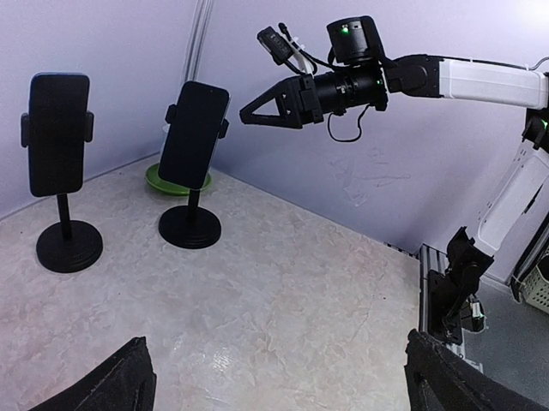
How far forward of the tool tip is the phone stand near (69, 246), along the tool axis in mm?
251 mm.
is the phone stand near (69, 246) on the gripper's right side
No.
